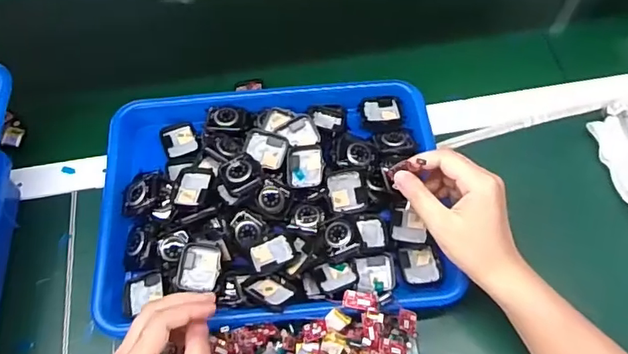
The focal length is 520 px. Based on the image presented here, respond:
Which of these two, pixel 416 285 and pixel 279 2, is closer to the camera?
pixel 416 285

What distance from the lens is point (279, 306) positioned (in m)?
0.428

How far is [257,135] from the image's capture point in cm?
50.7

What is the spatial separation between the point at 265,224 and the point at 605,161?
1.118 feet

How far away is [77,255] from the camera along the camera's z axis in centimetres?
52.0

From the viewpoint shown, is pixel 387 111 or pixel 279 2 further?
pixel 279 2

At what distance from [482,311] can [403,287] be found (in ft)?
0.232

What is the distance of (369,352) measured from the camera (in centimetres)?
42.4

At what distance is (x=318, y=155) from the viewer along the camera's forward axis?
1.609ft

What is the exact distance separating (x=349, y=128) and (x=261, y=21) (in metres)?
0.566

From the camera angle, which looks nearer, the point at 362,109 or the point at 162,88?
the point at 362,109

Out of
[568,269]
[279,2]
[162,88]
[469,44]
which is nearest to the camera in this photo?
[568,269]

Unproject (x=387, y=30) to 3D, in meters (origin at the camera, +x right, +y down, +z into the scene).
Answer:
(0.166, -0.333, 1.179)

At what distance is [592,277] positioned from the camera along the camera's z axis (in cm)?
49.3

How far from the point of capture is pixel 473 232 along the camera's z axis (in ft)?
1.361

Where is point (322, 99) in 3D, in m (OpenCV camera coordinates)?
(0.009, -0.083, 0.550)

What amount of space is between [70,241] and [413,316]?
13.57 inches

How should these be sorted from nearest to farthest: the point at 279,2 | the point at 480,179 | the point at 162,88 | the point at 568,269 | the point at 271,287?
the point at 480,179, the point at 271,287, the point at 568,269, the point at 162,88, the point at 279,2

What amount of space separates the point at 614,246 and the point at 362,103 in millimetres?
276

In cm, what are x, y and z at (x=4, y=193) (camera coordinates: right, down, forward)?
(-29.7, 1.6, 48.7)

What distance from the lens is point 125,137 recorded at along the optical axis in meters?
0.527

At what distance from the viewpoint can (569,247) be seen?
51.4cm

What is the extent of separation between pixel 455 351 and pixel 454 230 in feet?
0.367
